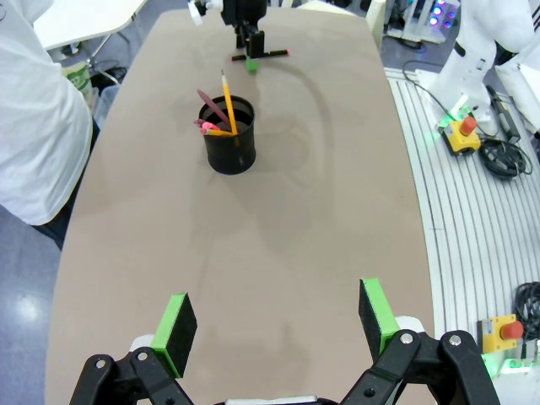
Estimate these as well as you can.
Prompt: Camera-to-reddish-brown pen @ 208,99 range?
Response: 42.6 centimeters

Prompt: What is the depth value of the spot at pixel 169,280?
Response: 42.2 centimeters

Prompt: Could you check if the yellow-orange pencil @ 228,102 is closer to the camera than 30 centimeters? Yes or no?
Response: No

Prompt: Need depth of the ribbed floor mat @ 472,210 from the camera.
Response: 63.5 centimeters

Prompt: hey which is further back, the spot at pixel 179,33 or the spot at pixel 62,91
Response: The spot at pixel 179,33

